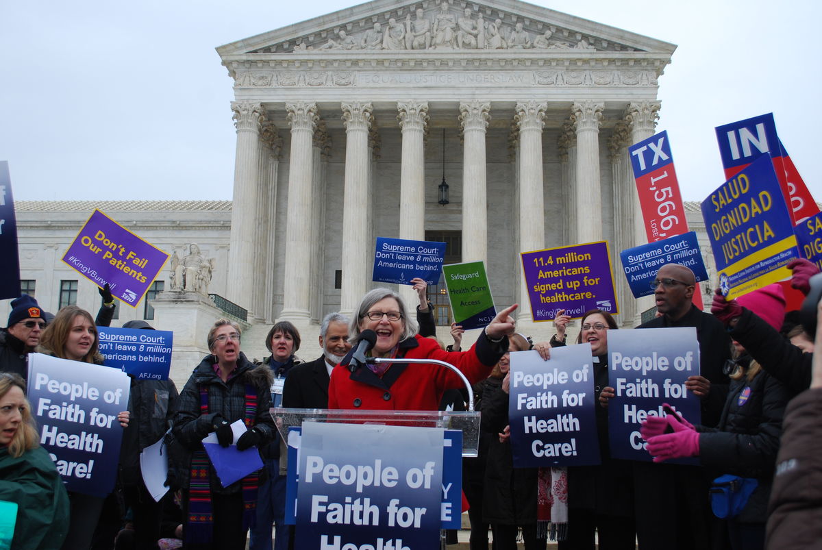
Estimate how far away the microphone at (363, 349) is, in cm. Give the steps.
Opposite edges: (369, 329), (354, 371)
Physical size across the view: about 26.6 cm
Size in the image = sqrt((369 - 354)^2 + (371 - 329)^2) = 45 px
Focal length: about 740 px
Distance = focal length * physical size / size in the image = 740 * 26.6 / 45 = 437.4 cm
